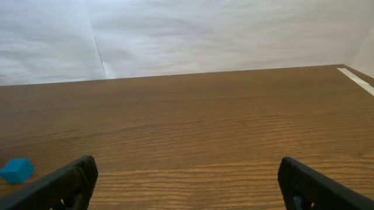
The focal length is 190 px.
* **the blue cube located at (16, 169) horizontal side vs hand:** left
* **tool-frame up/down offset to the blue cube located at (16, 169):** 5.9in down
